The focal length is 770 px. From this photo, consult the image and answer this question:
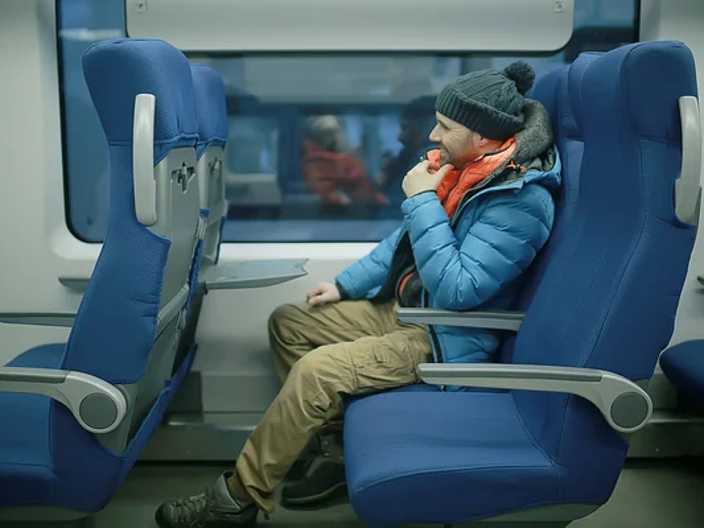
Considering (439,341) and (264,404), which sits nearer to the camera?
(439,341)

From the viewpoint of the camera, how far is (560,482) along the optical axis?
161 centimetres

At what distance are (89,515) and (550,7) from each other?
2.24 meters

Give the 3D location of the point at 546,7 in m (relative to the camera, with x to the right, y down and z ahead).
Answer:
(0.69, -0.92, 2.77)

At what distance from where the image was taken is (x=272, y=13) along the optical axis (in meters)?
2.73

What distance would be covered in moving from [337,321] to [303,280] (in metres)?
0.36

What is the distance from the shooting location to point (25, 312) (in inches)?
90.8

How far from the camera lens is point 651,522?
2.48 metres

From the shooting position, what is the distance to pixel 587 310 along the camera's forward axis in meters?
1.65

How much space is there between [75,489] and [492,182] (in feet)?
4.15

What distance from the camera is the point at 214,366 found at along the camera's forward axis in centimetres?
291

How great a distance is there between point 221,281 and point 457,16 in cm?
128

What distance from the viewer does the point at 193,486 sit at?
2.67 metres

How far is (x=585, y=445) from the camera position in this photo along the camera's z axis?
63.3 inches

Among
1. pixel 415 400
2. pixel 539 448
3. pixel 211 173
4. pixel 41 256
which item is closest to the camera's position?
pixel 539 448

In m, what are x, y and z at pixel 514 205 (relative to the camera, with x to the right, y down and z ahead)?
(0.42, -0.15, 2.02)

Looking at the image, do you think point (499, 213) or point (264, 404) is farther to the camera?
point (264, 404)

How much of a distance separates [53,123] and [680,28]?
2.29 m

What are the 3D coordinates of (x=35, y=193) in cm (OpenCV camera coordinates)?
(-115, -26, 277)

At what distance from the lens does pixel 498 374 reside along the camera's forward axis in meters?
1.60

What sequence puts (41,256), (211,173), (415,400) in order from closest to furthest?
(415,400)
(211,173)
(41,256)

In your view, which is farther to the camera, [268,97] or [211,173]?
[268,97]

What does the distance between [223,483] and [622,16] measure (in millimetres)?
2195
